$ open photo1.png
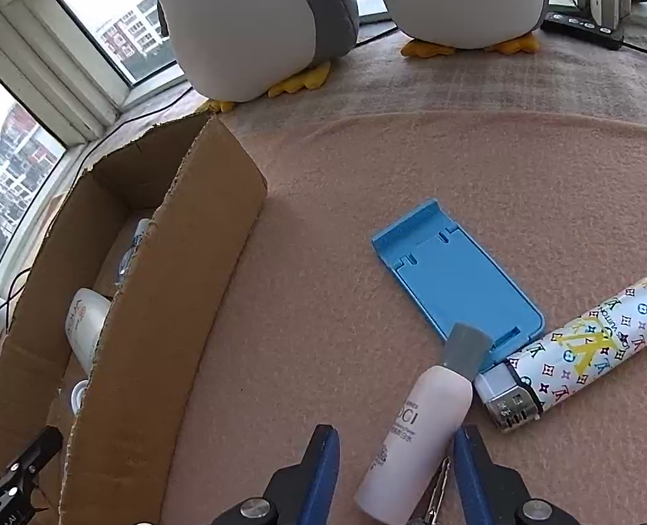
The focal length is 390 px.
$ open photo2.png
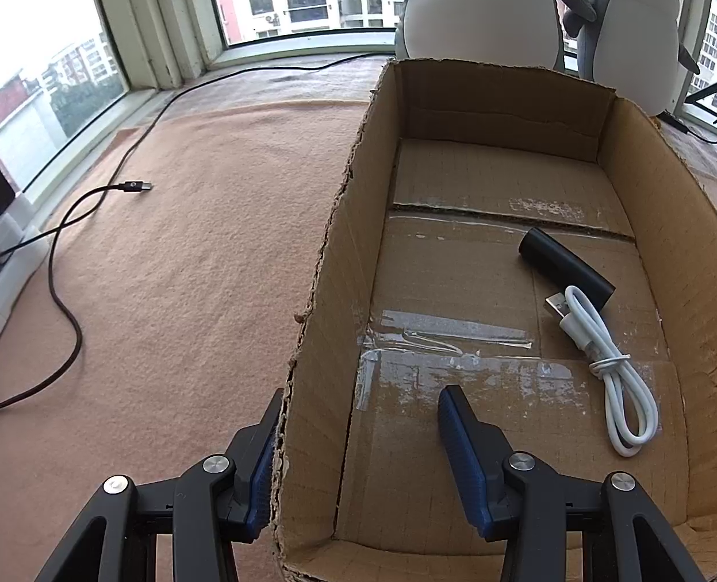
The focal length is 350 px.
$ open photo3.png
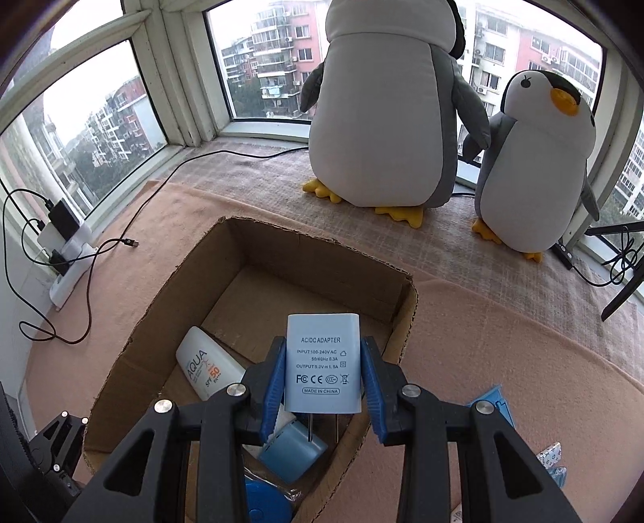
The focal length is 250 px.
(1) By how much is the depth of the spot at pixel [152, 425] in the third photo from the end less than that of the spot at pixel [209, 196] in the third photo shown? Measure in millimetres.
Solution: 163mm
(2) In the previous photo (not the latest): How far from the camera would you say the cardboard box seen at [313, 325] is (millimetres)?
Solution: 87mm
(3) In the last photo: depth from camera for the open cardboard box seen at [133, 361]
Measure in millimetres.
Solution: 144mm
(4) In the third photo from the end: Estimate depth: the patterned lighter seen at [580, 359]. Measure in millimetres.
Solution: 104mm
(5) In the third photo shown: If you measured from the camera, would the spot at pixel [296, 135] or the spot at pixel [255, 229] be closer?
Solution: the spot at pixel [255, 229]
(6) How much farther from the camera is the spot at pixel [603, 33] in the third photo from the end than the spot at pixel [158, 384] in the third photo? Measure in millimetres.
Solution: 31mm
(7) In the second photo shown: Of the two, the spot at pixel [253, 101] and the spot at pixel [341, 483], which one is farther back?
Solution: the spot at pixel [253, 101]
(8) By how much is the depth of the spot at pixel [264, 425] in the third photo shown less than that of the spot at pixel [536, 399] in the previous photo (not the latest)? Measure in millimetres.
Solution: 56mm
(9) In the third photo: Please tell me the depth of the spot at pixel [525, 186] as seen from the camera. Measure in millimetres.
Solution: 167mm
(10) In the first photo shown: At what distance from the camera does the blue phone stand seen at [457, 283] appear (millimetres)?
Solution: 145mm
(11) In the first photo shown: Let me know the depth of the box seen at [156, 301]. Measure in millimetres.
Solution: 158mm
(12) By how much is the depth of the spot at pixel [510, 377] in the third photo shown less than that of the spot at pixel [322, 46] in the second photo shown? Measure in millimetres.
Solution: 228mm
